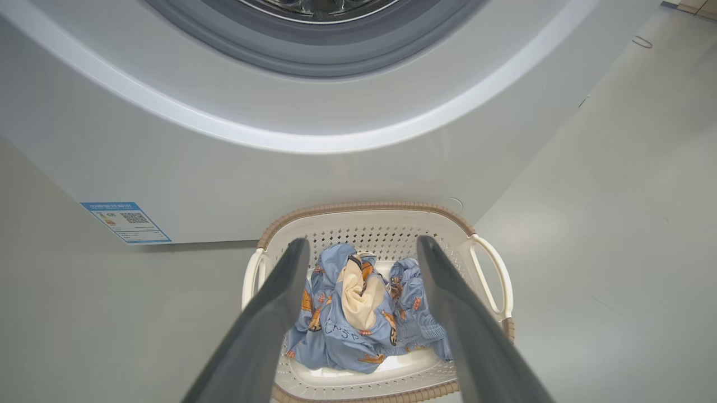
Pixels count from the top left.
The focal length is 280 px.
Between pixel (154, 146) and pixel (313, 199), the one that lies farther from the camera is pixel (313, 199).
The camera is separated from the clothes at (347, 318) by 28.8 cm.
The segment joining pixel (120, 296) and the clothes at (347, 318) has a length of 30.4 cm.
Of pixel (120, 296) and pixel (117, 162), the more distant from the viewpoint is pixel (120, 296).
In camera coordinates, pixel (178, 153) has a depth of 23.9 cm.
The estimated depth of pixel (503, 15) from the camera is 19.9 cm.
